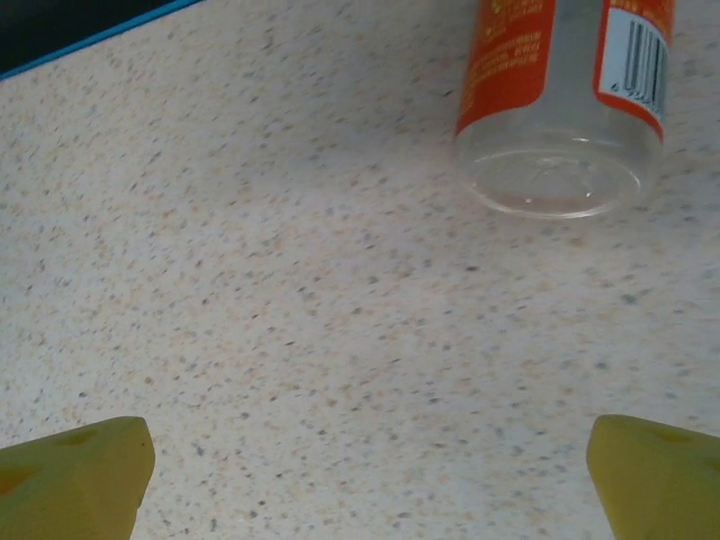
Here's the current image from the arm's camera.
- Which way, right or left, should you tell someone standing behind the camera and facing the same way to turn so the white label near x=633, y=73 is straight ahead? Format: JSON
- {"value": "right"}
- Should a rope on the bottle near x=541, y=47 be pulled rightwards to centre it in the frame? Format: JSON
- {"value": "no"}
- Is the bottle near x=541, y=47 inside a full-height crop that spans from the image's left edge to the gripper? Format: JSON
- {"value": "no"}
